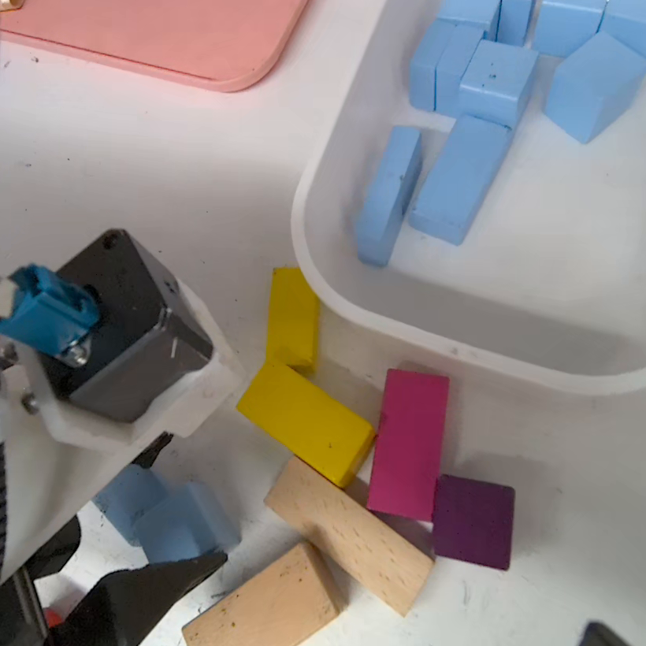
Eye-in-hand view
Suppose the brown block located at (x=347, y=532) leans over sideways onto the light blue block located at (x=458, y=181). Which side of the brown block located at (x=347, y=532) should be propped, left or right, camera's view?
Right
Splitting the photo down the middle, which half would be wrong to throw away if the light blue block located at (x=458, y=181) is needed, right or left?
Right
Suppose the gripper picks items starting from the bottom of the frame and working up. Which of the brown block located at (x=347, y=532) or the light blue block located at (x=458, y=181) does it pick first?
The brown block
